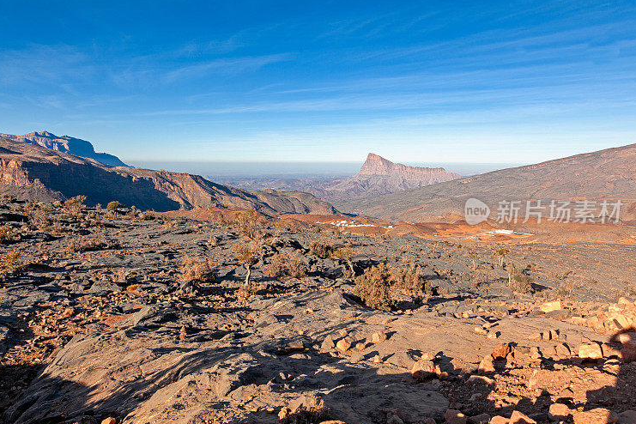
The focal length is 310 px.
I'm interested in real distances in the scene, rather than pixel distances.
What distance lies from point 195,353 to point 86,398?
6.74ft

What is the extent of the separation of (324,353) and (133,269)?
45.2 ft

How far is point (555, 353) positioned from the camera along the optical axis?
6.00 meters

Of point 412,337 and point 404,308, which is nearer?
point 412,337

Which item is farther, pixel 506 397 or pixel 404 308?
pixel 404 308

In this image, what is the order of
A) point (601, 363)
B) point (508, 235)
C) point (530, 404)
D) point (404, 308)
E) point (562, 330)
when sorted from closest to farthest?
point (530, 404) < point (601, 363) < point (562, 330) < point (404, 308) < point (508, 235)

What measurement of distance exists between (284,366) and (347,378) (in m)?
1.36

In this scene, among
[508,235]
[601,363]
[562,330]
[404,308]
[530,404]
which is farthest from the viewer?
[508,235]

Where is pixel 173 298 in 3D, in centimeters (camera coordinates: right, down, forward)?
(-607, 365, 1302)

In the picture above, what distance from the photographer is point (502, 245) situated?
4938 cm

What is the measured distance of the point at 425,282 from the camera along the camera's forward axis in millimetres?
17442

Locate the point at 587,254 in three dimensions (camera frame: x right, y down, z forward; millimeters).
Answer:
(31403, 5037, 37252)

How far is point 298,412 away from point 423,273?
65.0 ft

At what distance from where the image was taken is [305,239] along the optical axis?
33.4m

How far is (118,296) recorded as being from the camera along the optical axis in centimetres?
1280

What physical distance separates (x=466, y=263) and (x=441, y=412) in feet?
90.4

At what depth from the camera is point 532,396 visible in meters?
4.57

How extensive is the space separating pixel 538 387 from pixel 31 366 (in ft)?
35.8

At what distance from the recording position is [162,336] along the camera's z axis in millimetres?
8616

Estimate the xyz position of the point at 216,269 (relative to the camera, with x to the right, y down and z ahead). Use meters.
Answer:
(-5.84, 3.37, 17.87)

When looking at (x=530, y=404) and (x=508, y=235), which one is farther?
(x=508, y=235)

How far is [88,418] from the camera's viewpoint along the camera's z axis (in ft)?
16.0

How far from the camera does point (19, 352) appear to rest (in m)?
8.17
